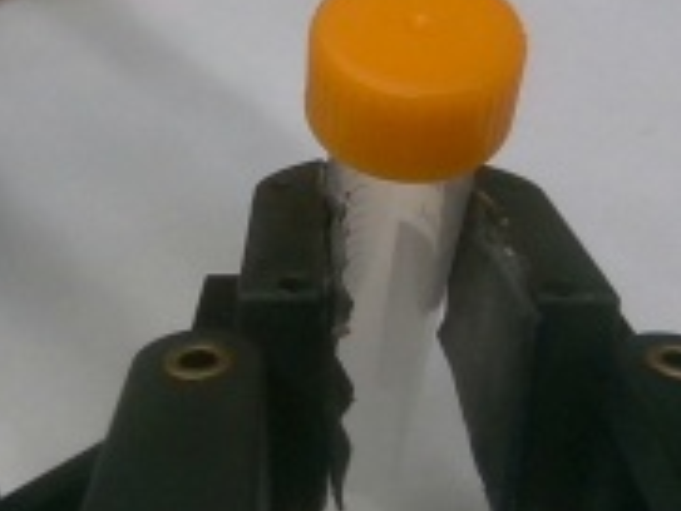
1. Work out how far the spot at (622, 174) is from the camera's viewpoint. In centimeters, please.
The camera is 27.3 centimeters from the spot at (622, 174).
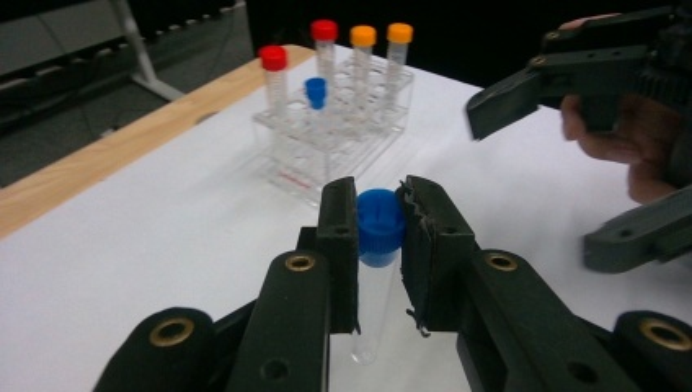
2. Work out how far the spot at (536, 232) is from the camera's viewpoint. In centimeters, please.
The camera is 31.3 centimeters from the spot at (536, 232).
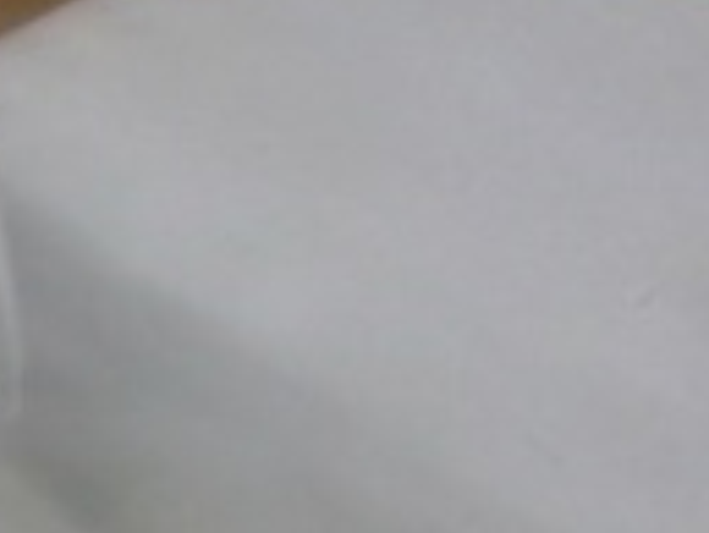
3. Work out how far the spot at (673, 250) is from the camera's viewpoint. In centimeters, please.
The camera is 32.7 centimeters from the spot at (673, 250).
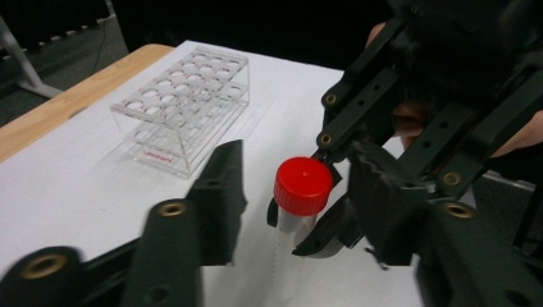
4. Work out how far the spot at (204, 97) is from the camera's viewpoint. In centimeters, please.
The camera is 29.5 centimeters from the spot at (204, 97).
